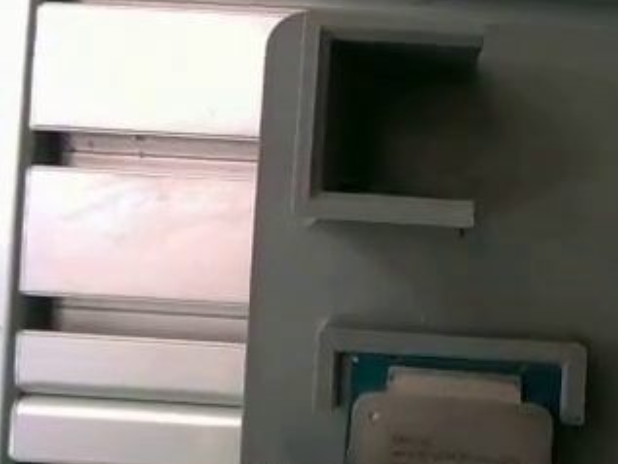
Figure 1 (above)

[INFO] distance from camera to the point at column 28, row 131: 19.7cm
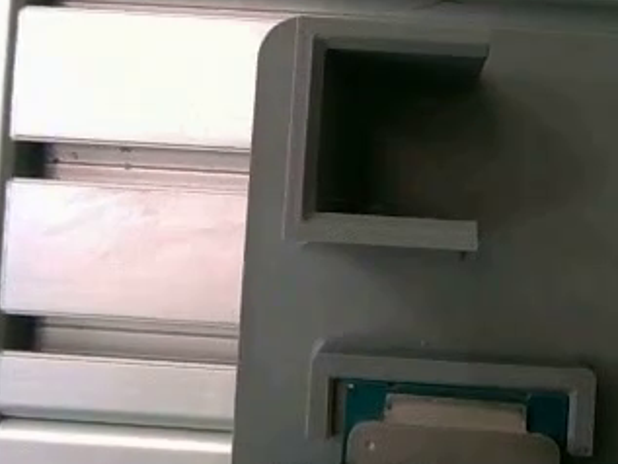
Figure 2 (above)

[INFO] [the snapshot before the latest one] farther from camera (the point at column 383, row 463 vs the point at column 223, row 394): The point at column 223, row 394
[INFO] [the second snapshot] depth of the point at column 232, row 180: 18.2cm
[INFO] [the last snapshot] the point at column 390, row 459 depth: 15.5cm
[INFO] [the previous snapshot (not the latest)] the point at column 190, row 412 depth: 19.3cm
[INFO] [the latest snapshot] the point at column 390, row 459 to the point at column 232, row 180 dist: 7.1cm
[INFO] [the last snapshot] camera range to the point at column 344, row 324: 17.0cm
